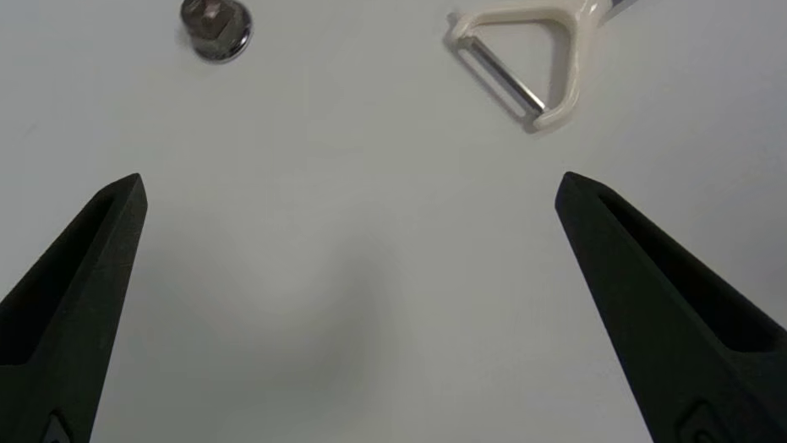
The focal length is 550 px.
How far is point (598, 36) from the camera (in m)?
0.245
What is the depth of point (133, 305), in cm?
29.0
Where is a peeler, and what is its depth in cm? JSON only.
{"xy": [546, 47], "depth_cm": 24.8}
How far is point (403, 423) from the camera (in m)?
0.248
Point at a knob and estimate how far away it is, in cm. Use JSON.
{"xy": [215, 24], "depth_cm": 27.2}
